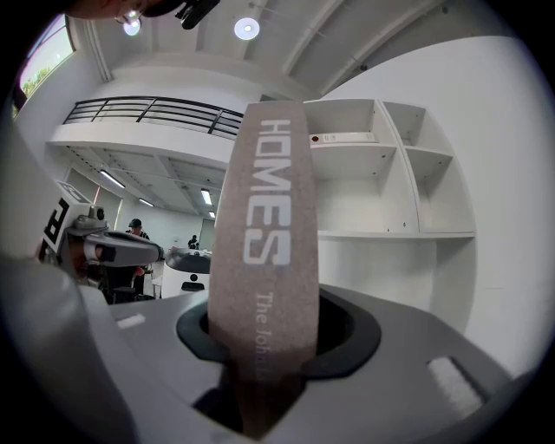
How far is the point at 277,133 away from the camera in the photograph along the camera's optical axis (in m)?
0.082

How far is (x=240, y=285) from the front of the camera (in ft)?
0.184

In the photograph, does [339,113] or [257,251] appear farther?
[339,113]

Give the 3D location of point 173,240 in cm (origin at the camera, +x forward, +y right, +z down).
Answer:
(479.1, -462.2, 92.9)

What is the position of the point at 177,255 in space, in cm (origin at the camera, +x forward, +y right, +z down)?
(82.9, -76.7, 27.2)

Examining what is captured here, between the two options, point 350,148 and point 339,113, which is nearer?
point 350,148

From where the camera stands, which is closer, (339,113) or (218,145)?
(339,113)

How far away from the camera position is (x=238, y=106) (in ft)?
7.161

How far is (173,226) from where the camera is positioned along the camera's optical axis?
15.718 feet

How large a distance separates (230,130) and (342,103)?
2410 mm

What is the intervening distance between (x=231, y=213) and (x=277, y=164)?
0.127 ft

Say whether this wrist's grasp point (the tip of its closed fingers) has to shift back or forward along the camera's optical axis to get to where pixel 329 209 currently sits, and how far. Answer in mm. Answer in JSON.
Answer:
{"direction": "forward", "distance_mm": 518}

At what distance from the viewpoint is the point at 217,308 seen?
5.4 cm

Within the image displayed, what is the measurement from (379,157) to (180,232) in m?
6.538

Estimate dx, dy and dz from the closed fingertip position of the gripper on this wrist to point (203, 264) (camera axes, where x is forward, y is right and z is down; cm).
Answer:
(77.4, -56.0, 28.3)

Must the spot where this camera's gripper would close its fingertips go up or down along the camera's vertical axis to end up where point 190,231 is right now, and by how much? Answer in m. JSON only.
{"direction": "down", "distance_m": 0.458}

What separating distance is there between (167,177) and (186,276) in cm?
284.0

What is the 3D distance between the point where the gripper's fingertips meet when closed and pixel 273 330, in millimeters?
56

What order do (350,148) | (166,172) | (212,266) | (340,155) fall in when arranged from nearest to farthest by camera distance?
(212,266)
(350,148)
(340,155)
(166,172)

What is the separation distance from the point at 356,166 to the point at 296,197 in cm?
59.2

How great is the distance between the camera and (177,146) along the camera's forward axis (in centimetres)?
154.8

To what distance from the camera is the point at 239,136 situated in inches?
3.33

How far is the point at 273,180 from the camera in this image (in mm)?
71

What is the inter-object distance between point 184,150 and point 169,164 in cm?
94.9

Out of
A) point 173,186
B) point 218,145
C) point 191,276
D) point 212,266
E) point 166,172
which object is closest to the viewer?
point 212,266

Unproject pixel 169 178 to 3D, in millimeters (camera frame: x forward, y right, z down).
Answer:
(2421, -2501, -946)

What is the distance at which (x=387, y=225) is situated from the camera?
469 mm
